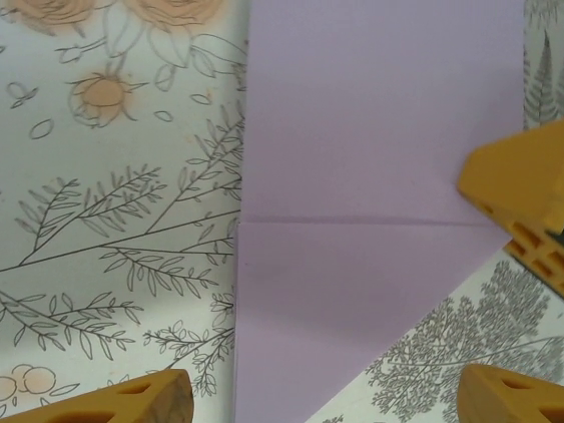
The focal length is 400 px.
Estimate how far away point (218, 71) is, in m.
0.15
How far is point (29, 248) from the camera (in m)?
0.13
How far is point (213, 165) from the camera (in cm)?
15.5
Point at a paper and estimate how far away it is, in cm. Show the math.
Location: (335, 283)
Opposite edges: (239, 236), (502, 243)
Size in pixels = sqrt((502 - 239)^2 + (243 - 236)^2) = 263 px
Actual size ≈ 9.4 cm
Distance from the camera = focal length * actual size / size in pixels = 400 * 9.4 / 263 = 14.3 cm
